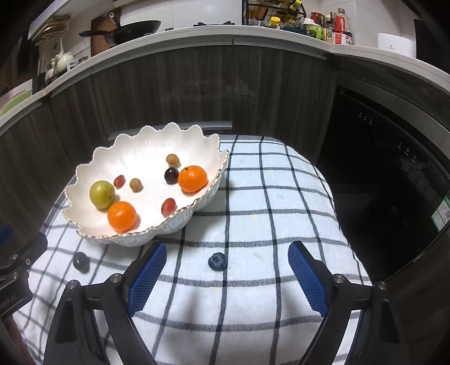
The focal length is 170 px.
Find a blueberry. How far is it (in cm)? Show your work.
Location: (217, 262)
Endpoints: (207, 261), (227, 261)
Apparent size = 227 − 207 = 20 px
Real size ≈ 2.2 cm
Depth = focal length × real size ÷ apparent size = 170 × 2.2 ÷ 20 = 18.7 cm
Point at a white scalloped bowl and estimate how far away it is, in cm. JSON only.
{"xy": [135, 157], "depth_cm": 33.3}
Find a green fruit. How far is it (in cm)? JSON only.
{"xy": [102, 194], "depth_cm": 22.3}
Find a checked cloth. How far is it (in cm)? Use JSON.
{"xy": [281, 196], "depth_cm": 27.3}
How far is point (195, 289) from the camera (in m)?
0.173
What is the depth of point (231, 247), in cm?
21.3
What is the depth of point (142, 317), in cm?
14.0
